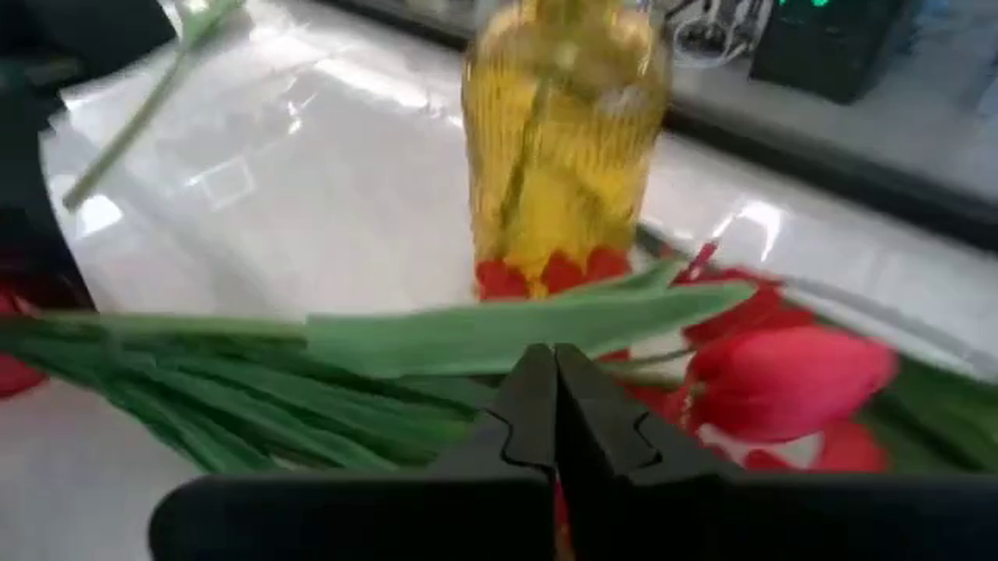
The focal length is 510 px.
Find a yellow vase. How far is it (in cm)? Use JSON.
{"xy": [566, 61], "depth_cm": 14.6}
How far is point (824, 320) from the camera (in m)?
0.205
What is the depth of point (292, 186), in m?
0.271
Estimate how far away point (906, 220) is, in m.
0.251
